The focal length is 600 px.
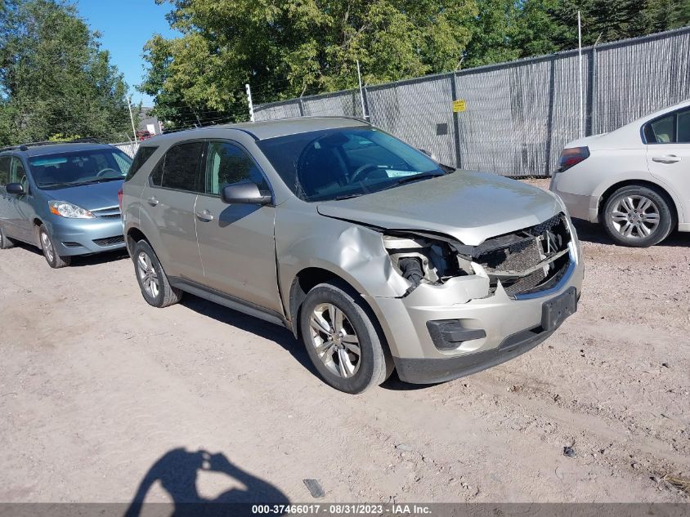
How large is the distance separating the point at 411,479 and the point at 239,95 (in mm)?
24395

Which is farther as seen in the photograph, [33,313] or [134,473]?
[33,313]

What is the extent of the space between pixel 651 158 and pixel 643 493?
4436 millimetres

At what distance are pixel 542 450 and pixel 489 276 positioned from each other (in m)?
1.01

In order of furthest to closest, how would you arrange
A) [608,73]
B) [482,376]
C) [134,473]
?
[608,73] > [482,376] > [134,473]

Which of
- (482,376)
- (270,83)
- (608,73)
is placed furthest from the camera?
(270,83)

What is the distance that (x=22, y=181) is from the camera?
32.0 ft

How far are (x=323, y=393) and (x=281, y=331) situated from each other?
140 cm

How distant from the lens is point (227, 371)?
15.7ft

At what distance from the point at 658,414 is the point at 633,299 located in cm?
198

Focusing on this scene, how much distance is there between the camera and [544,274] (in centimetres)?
394

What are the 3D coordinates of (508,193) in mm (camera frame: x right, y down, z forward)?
(1144, -457, 4214)

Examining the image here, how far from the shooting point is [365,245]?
3697 mm

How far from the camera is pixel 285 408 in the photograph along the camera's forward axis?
408 cm

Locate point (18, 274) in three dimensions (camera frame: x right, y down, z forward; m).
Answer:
(-4.97, 0.24, 9.19)

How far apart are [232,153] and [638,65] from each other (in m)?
7.87

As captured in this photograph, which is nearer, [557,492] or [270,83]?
[557,492]

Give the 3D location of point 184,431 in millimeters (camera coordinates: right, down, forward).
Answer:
(-1043, 1125, 3921)

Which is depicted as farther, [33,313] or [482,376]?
[33,313]

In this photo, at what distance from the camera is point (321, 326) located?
13.5ft

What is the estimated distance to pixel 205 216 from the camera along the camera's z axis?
199 inches

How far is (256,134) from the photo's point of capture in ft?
16.1

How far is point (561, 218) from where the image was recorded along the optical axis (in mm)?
4210
